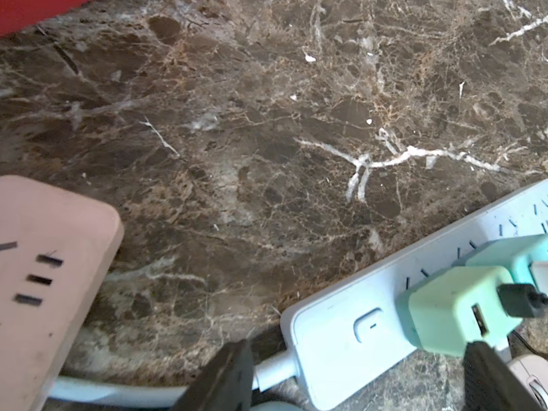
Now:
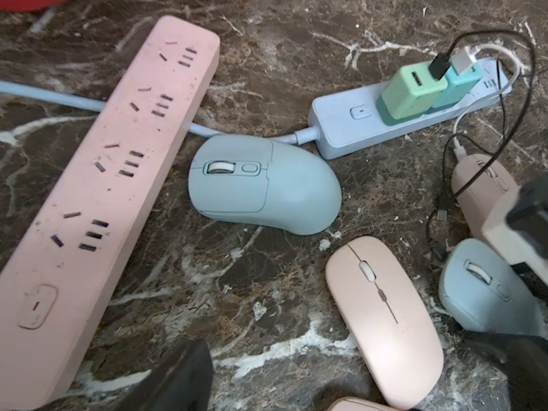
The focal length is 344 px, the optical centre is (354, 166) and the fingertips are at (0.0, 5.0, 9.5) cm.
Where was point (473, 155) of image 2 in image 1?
[520, 360]
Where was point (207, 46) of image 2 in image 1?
[90, 241]
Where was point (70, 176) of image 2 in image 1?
out of view
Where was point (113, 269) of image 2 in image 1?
out of view
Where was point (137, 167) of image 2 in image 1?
out of view
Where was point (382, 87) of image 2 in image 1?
[406, 265]
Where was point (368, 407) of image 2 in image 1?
out of view
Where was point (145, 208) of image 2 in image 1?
out of view
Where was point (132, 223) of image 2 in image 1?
out of view
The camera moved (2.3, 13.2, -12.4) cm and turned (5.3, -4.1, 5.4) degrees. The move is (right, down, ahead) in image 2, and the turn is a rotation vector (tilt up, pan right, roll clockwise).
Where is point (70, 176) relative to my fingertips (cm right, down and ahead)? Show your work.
Match in image 1: out of view, so can't triangulate
Depth by eye ≈ 19.1 cm
Right of the camera = (x − centre x) × depth / focal length = (70 − 354) × 19.1 / 344 = -15.8 cm
Down from the camera = (y − centre y) × depth / focal length = (176 − 166) × 19.1 / 344 = 0.6 cm
From the fingertips = (right, down, depth) − fingertips = (-15.8, 0.6, 19.1) − (0.0, 5.0, 9.5) = (-15.8, -4.4, 9.6) cm
Between the fingers? no
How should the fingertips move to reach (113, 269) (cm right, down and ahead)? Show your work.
Match in image 1: out of view, so can't triangulate
Depth by eye ≈ 18.6 cm
Right of the camera ≈ -13.1 cm
Down from the camera ≈ 5.3 cm
From the fingertips = (right, down, depth) − fingertips = (-13.1, 5.3, 18.6) − (0.0, 5.0, 9.5) = (-13.1, 0.3, 9.1) cm
Between the fingers? no
